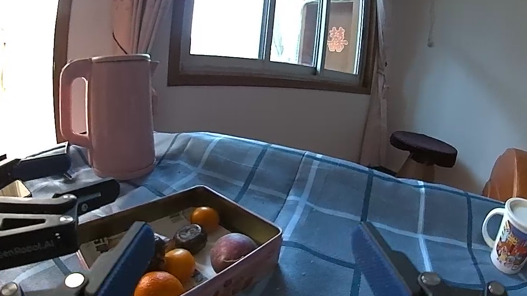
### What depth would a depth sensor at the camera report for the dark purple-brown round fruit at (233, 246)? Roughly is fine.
10 inches

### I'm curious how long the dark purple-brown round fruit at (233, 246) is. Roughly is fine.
2 inches

